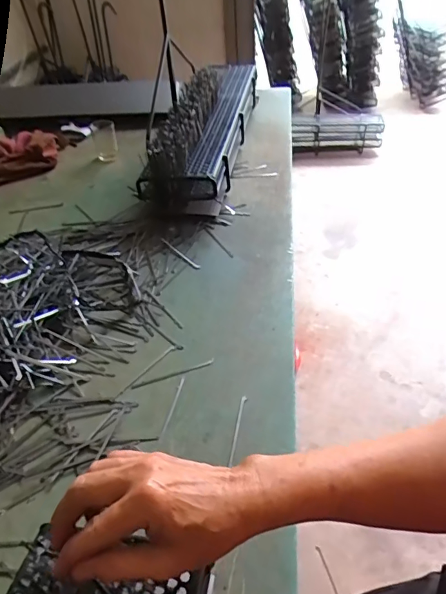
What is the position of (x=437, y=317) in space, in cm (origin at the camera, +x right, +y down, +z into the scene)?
(70.8, 6.7, 149.7)

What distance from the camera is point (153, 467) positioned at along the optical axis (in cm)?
29.5

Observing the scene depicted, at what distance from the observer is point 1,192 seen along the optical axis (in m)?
1.007

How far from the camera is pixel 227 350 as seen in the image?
611 mm

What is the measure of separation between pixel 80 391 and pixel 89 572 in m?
0.317

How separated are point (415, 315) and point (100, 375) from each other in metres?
1.232

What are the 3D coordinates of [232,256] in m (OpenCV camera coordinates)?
(0.016, -0.070, 0.778)

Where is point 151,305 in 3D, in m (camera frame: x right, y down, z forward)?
(-0.110, 0.013, 0.693)

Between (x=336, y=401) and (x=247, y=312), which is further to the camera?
(x=336, y=401)

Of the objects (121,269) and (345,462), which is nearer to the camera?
(345,462)

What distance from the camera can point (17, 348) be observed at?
583mm

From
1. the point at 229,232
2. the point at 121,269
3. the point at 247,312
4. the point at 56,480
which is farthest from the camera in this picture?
the point at 229,232

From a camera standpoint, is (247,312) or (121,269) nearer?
(247,312)

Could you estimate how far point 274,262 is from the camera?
745 mm

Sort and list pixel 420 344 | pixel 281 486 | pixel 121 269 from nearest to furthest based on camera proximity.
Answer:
1. pixel 281 486
2. pixel 121 269
3. pixel 420 344

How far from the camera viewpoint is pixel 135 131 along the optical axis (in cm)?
120.2

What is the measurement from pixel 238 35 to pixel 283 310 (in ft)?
6.100

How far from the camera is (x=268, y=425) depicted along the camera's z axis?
522mm

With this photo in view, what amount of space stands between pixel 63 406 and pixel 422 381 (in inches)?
42.32

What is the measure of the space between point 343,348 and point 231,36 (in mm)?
1554

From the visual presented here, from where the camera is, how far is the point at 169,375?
23.41 inches

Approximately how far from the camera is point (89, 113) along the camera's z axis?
1288 millimetres

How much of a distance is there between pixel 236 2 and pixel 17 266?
5.941 feet
